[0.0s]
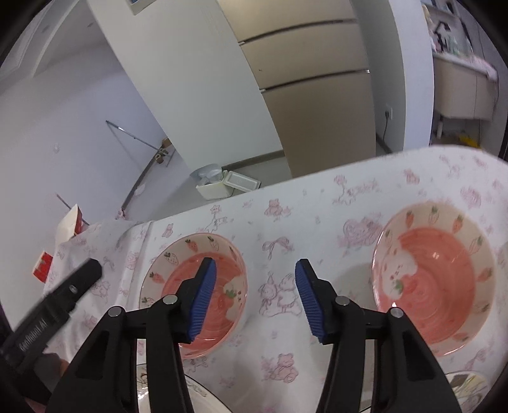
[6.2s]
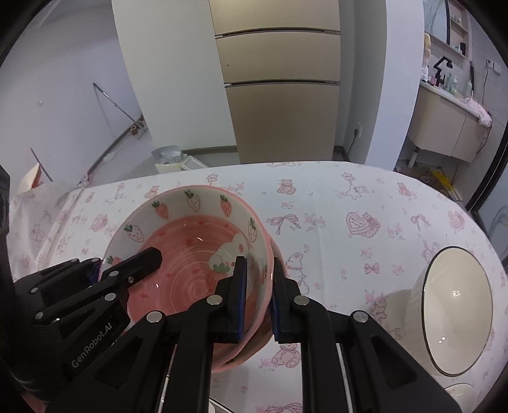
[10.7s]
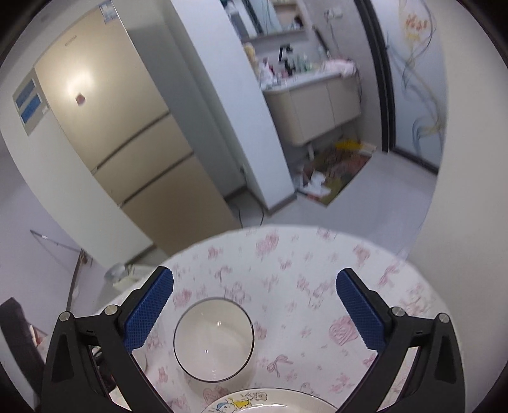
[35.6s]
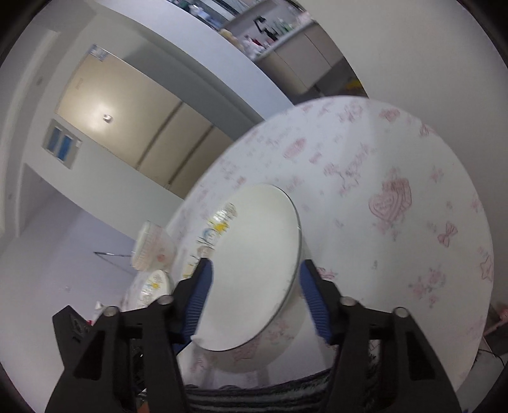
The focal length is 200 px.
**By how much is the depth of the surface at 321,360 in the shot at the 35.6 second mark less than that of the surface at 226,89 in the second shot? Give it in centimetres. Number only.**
63.8

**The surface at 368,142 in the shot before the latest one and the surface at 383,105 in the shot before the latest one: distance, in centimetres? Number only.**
48.4

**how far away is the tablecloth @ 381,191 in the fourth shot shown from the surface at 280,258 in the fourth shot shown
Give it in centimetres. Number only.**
12.1

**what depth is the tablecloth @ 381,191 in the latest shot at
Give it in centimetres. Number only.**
14.9

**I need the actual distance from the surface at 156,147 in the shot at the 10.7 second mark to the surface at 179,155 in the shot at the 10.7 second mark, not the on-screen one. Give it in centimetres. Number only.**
13.0

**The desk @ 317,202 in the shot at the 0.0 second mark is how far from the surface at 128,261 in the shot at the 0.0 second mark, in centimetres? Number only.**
32.4

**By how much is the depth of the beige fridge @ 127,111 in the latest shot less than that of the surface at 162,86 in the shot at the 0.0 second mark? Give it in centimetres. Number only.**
26.0

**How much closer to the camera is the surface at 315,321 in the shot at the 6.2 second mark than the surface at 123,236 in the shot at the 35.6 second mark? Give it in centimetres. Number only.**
306.0

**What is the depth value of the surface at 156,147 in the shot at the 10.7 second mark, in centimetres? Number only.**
82.8

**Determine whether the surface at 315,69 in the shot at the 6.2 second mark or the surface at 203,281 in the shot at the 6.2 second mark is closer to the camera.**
surface at 203,281 in the shot at the 6.2 second mark

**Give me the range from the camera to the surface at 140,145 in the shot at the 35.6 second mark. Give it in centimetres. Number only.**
100.1

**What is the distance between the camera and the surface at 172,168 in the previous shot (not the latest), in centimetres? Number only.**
91.8

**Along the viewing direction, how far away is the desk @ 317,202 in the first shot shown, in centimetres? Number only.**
24.3

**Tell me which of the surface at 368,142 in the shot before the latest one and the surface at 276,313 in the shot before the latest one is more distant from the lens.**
surface at 368,142 in the shot before the latest one

